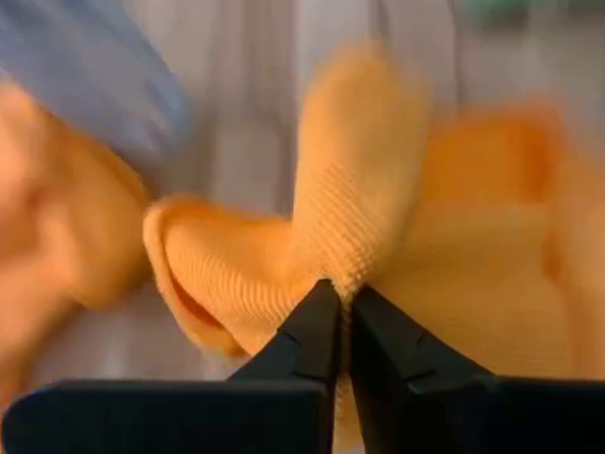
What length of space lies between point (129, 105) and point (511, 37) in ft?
0.672

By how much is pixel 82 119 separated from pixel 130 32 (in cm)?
4.4

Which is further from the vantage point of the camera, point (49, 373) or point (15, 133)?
point (49, 373)

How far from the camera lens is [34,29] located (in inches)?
5.53

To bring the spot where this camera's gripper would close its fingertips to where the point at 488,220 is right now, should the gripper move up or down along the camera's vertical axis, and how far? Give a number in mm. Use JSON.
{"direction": "up", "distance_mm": 23}

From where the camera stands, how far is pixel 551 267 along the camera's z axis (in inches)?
6.63

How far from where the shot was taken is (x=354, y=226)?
0.356 feet

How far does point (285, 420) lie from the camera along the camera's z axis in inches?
1.36

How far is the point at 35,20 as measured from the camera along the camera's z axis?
13.9 centimetres

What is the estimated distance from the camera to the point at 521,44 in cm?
22.2

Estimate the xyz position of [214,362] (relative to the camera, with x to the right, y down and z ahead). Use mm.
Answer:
(-42, 66, 197)

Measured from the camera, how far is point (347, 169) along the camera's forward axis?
0.120 metres

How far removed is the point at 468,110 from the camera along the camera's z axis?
0.215 meters

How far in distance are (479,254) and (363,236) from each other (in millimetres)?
72

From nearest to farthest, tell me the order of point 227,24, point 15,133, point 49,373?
point 15,133 < point 49,373 < point 227,24

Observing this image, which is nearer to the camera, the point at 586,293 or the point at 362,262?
the point at 362,262

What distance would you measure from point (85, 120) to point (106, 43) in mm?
40

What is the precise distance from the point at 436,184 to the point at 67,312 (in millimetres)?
189

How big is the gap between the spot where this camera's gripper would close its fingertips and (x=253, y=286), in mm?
29

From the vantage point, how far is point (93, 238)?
19.4cm

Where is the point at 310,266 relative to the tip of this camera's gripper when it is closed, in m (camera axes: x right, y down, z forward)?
(-0.009, -0.009, 0.002)

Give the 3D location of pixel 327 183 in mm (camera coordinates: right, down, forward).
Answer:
(7, -13, 119)

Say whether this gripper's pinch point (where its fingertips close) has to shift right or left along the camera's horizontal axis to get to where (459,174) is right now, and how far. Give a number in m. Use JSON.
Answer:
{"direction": "right", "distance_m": 0.059}

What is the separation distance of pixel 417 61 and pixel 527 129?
0.074 metres

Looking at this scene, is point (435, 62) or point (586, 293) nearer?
point (586, 293)

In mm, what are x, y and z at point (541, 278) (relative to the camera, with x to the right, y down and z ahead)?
(97, 21, 164)

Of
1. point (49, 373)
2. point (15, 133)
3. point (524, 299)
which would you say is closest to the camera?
point (524, 299)
